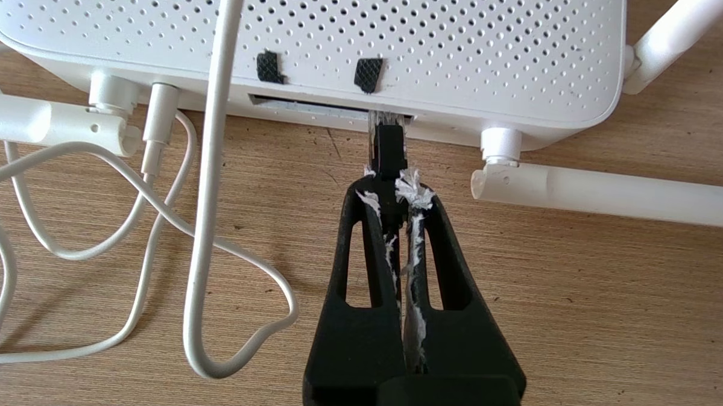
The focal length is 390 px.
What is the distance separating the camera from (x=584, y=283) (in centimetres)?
16.3

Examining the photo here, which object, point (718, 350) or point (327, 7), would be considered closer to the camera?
point (327, 7)

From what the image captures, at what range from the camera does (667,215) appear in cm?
14.2

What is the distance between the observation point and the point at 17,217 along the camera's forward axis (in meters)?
0.15

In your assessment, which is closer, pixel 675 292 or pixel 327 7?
pixel 327 7

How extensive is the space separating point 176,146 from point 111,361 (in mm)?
87

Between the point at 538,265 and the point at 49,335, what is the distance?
0.20m

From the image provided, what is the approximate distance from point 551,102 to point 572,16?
0.100ft

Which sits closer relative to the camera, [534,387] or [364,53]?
[364,53]

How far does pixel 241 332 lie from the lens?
15.1 centimetres

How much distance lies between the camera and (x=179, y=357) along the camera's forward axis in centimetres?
14.9

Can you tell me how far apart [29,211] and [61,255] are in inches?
0.79

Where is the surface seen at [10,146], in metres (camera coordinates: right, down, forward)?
(-0.130, -0.021, 0.142)

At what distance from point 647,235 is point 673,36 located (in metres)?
0.08

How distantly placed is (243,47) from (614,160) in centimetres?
15.7

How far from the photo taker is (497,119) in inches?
5.29

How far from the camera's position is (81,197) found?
153 millimetres

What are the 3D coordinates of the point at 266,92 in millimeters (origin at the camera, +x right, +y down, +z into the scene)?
(-32, -37, 131)

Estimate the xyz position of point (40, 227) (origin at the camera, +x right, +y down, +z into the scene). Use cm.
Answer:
(-12.0, 0.9, 14.3)

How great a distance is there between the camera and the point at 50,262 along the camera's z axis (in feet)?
0.49

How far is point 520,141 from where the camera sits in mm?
142
